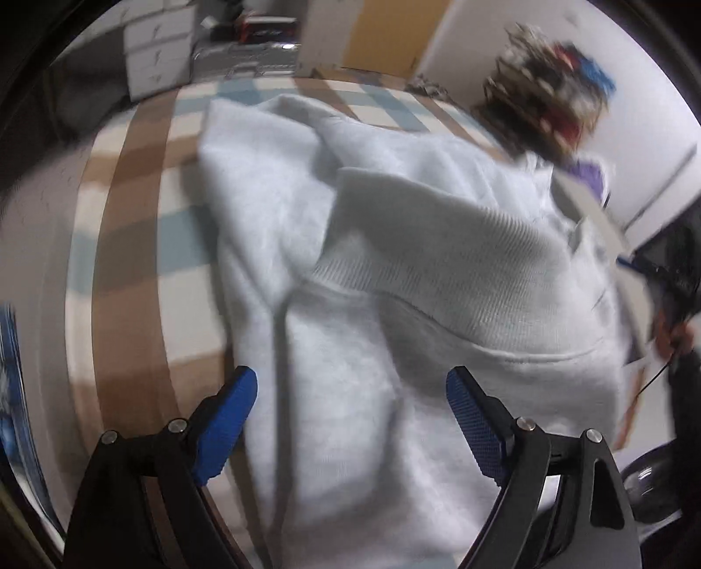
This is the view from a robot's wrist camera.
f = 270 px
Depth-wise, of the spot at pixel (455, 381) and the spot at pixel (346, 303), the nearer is the spot at pixel (455, 381).
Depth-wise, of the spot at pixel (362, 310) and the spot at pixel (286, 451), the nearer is the spot at pixel (286, 451).
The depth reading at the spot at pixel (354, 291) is 5.8 inches.
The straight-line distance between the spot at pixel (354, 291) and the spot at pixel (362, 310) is 0.4 inches.
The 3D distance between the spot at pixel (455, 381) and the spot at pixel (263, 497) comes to 4.4 inches.
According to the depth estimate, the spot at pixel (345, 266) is 5.8 inches from the camera.
